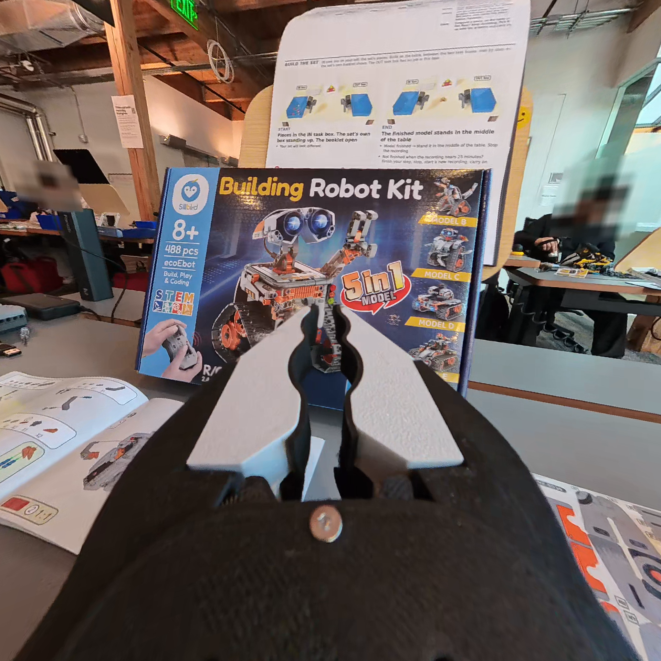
[request] Estimate depth: the grey table at pixel (536, 429).
[reply] About 10.6 inches.
[request] Find the distance between the open instruction booklet at pixel (71, 447) and the upright blue kit box at pixel (314, 250).
[reply] Approximately 10.0 inches.
[request] What's the difference between how far the printed sheet at pixel (393, 89) is and how far the open instruction booklet at pixel (71, 447) is from the camera?
[reply] The printed sheet at pixel (393, 89) is farther by 4.0 inches.
[request] Please tell me the depth of the upright blue kit box at pixel (314, 250) as seen from the camera.
[reply] About 10.1 inches from the camera.
